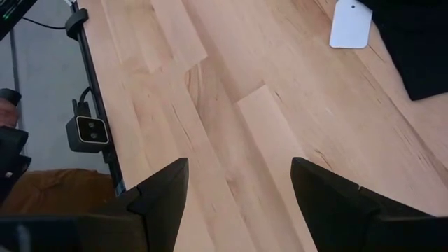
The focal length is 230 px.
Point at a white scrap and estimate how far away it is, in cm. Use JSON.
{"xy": [351, 24], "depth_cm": 23.6}
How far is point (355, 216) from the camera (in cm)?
6.5
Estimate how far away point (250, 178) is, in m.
0.26
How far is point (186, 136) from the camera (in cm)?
30.2
